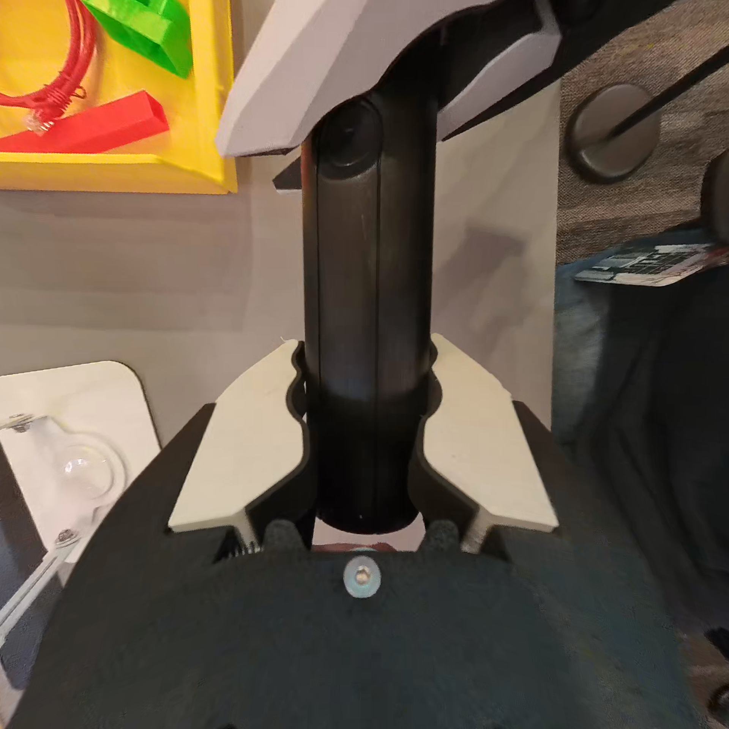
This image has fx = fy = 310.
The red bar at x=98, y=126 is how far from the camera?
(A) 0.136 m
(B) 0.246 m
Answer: B
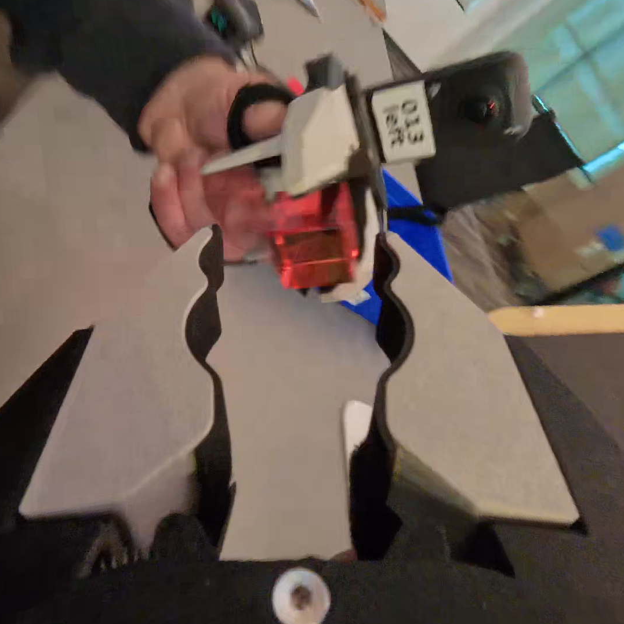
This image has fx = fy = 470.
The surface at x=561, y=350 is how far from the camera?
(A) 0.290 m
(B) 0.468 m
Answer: B
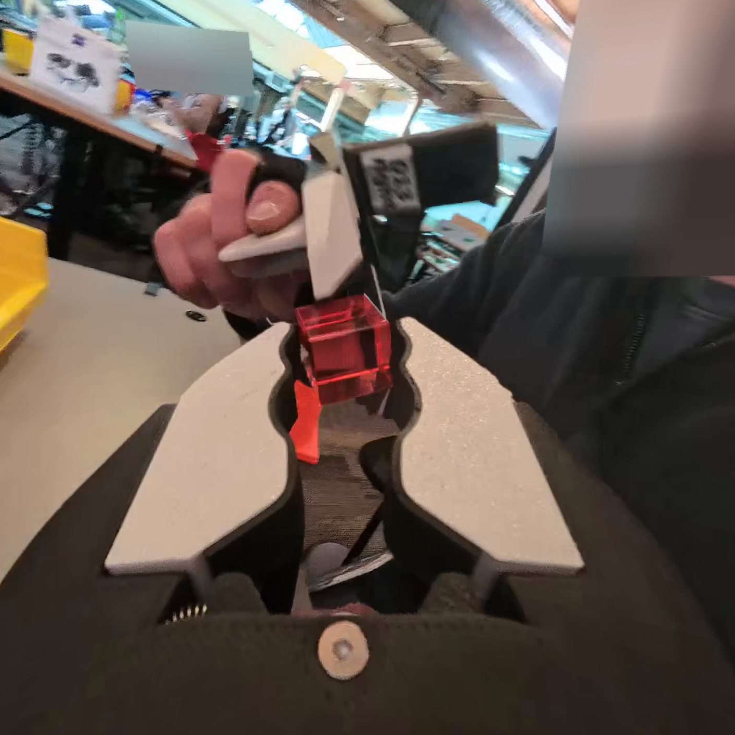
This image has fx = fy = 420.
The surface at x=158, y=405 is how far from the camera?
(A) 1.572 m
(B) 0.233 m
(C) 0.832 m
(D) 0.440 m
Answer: D
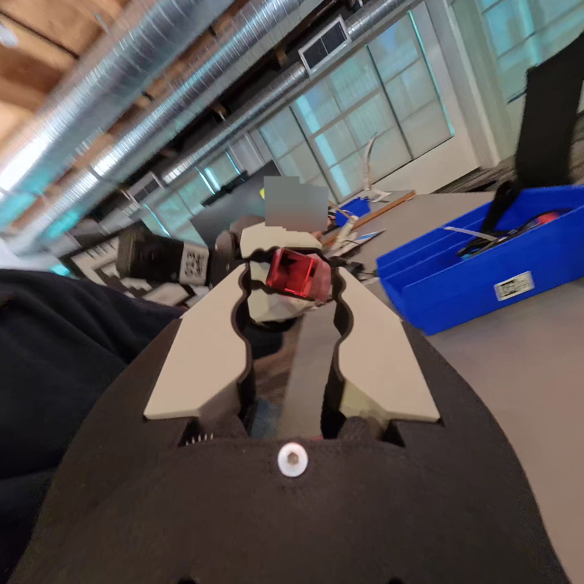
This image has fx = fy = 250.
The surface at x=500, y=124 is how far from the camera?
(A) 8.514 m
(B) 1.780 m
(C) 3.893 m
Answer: C
